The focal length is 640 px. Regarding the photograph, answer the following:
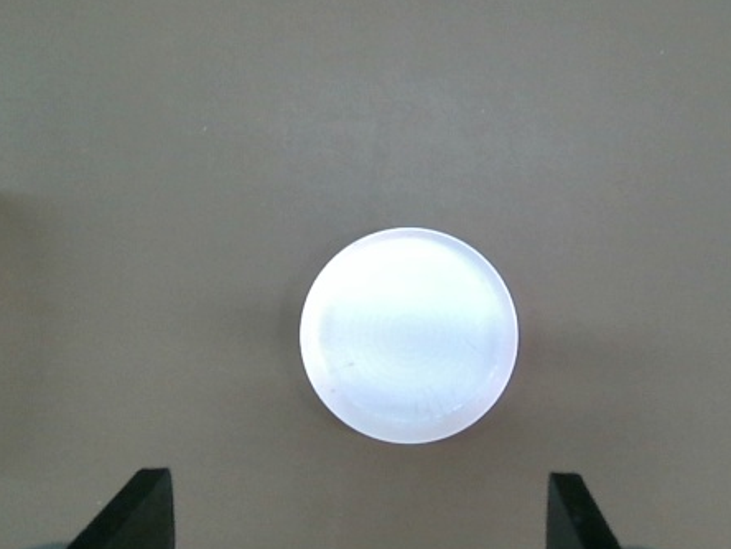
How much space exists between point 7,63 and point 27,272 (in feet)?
0.603

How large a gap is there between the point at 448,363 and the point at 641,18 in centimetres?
33.5

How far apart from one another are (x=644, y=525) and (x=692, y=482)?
0.187ft

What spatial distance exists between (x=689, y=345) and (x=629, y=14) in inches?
11.36

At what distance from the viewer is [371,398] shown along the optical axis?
558 millimetres

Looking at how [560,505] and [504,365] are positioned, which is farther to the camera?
[504,365]

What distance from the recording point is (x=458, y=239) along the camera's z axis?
0.527 metres

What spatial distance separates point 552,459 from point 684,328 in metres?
0.162

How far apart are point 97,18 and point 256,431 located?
0.385m

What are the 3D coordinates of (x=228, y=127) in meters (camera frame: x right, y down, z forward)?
(-0.118, -0.127, 0.557)

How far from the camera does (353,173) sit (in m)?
0.550

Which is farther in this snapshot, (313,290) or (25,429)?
(25,429)

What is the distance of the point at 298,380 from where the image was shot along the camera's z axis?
0.571 metres

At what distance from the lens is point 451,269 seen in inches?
21.18

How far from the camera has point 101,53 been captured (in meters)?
0.561

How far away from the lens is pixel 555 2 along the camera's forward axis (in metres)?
0.521

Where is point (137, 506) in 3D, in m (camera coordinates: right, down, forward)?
(-0.046, 0.047, 0.135)

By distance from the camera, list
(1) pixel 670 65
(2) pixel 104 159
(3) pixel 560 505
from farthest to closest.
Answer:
(2) pixel 104 159
(1) pixel 670 65
(3) pixel 560 505

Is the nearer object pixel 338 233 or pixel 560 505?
pixel 560 505

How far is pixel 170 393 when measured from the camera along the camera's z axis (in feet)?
1.914

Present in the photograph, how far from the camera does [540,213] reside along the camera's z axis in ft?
1.765

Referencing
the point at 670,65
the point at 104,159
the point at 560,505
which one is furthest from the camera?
the point at 104,159

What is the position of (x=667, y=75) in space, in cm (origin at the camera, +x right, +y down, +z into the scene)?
(25.6, -16.9, 51.7)
